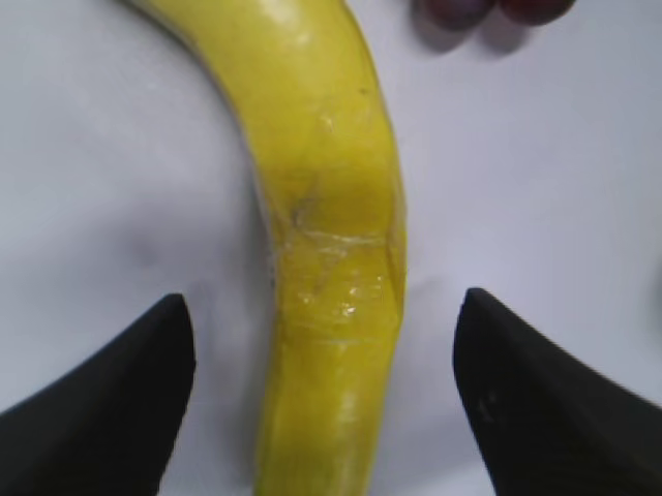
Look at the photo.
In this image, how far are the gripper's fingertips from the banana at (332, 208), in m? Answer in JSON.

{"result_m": 0.033}

